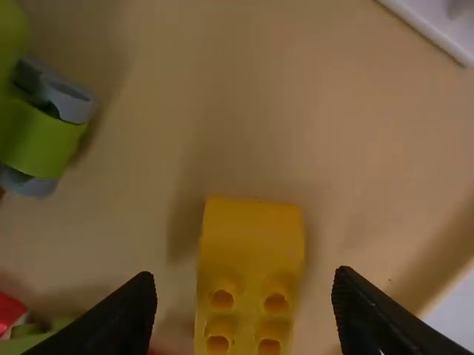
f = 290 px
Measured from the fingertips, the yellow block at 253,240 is 0.019 metres away.
